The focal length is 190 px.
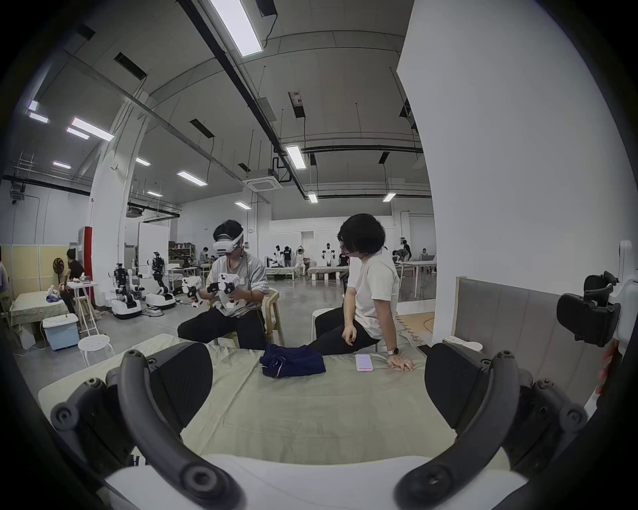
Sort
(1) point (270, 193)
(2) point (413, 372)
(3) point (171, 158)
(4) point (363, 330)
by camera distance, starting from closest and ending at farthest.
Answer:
(2) point (413, 372)
(4) point (363, 330)
(3) point (171, 158)
(1) point (270, 193)

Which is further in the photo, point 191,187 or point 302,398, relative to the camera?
point 191,187

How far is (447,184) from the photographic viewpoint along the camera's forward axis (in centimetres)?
107.6

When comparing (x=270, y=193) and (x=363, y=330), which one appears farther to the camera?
(x=270, y=193)

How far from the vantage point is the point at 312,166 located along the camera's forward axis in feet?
27.560

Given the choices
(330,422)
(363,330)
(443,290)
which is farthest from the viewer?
(443,290)

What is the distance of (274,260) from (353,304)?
8.599 m

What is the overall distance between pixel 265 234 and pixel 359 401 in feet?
31.340

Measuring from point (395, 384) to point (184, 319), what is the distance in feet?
10.820

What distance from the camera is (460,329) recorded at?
31.98 inches

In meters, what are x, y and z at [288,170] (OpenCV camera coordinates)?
(-0.935, -2.587, 5.321)

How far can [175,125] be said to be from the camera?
3921 mm

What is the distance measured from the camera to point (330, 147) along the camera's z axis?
432.1cm

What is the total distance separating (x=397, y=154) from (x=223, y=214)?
942.2 cm

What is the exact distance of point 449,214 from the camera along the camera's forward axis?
3.641ft

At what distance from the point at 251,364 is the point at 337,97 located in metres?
5.971

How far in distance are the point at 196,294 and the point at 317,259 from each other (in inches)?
324.10

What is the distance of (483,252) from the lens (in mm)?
775

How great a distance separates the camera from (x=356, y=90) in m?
3.711

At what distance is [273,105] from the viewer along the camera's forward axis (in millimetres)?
4248

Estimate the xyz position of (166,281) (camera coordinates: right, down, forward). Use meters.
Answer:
(-3.402, 0.569, 3.305)

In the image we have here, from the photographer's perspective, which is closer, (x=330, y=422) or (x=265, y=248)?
(x=330, y=422)

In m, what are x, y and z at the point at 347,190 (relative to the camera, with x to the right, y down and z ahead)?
(1.465, -3.442, 9.573)
